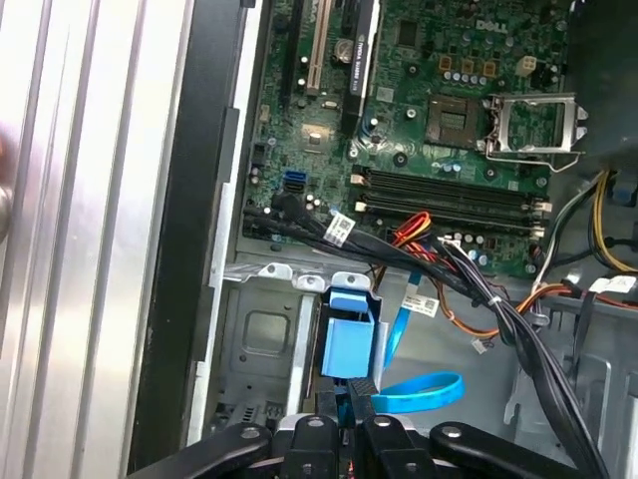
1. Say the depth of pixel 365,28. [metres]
0.252 m.
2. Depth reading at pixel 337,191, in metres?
0.320 m.
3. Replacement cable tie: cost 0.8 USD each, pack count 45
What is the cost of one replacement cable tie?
One replacement cable tie costs 0.8 USD.
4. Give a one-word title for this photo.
Hardware
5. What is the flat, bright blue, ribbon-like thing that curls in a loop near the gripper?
It is a flat blue cable.
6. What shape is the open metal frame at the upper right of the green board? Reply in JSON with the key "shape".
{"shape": "rectangular"}
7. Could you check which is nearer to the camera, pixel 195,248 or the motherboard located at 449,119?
Pixel 195,248.
